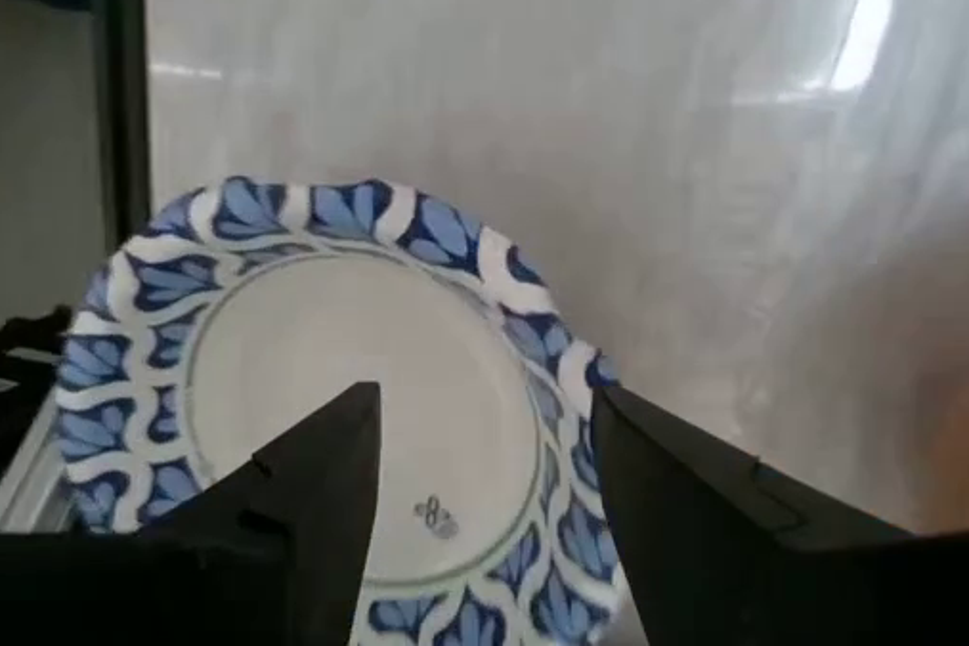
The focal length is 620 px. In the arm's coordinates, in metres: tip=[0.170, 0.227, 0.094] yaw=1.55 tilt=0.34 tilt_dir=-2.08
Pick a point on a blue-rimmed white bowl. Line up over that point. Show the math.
Blue-rimmed white bowl: pixel (323, 341)
Going straight down, the gripper lands at: (541, 314)
Error right in the image ≈ -0.064 m
Error up in the image ≈ -0.009 m
Image right, in the arm's axes = (cos(yaw), sin(yaw)) = (cos(1.55), sin(1.55)) = (0.021, 1.000)
Image up, in the arm's axes = (-sin(yaw), cos(yaw)) = (-1.000, 0.021)
Move = error right × image right + error up × image up = -0.064 × (0.021, 1.000) + (-0.009) × (-1.000, 0.021) = (0.008, -0.064) m
Target = tip + move = (0.170, 0.227) + (0.008, -0.064) = (0.178, 0.163) m
Distance to move = √(0.008² + (-0.064)²) = 0.064 m
Lined up to begin with (within 0.02 m)? 0.064 ≥ 0.02, so no
